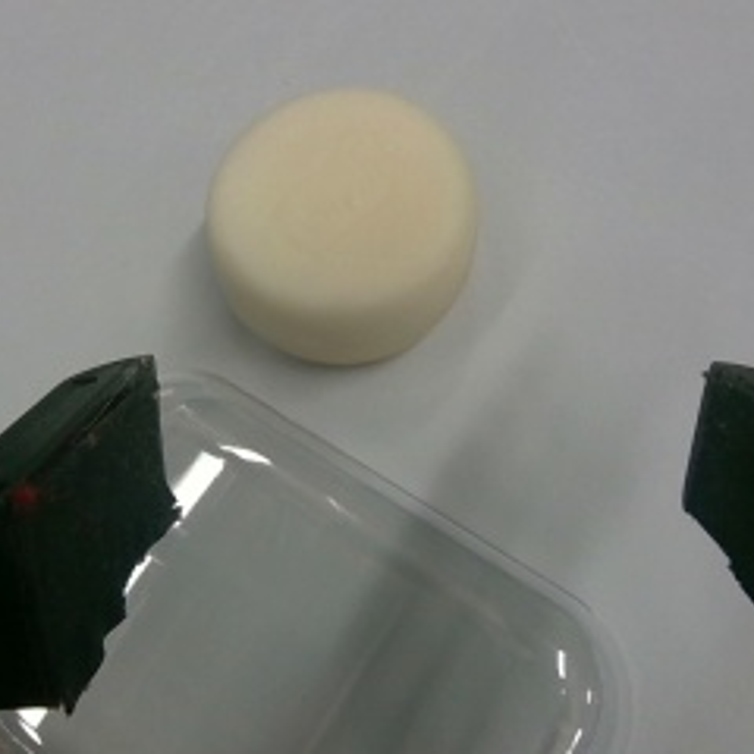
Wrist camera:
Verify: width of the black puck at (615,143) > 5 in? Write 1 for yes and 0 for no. I don't see a black puck.
